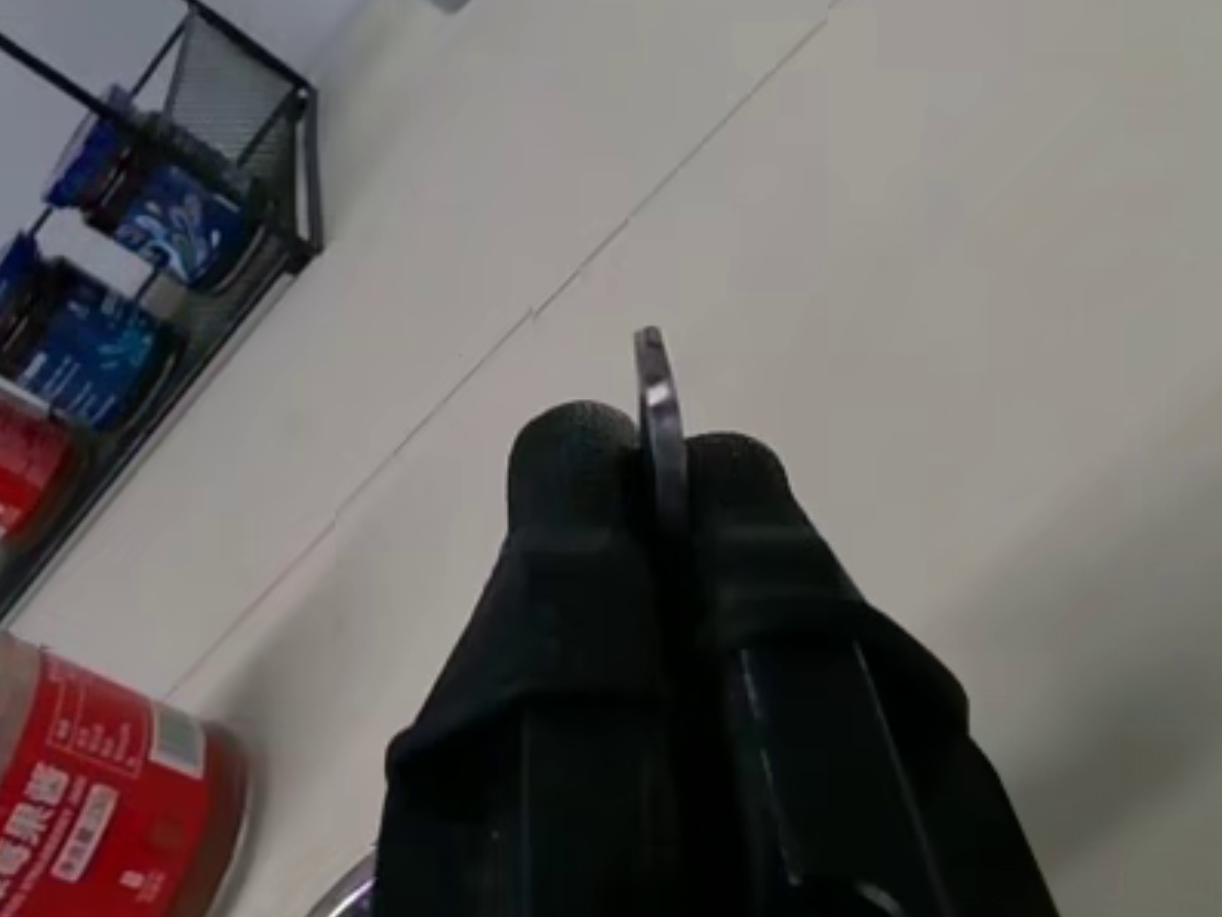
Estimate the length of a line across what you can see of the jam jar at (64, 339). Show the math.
True size ≈ 5.3 cm
Endpoints: (32, 393), (100, 283)
Apparent size = √((100 − 32)² + (393 − 283)²) = 129 px
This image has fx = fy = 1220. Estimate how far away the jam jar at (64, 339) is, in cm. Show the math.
Depth = focal length × true size ÷ apparent size = 1220 × 5.3 ÷ 129 = 50.1 cm
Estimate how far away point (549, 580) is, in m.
0.071
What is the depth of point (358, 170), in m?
0.460
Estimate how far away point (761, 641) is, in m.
0.068
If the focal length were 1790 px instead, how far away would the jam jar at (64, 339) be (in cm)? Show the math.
Depth = focal length × true size ÷ apparent size = 1790 × 5.3 ÷ 129 = 73.5 cm
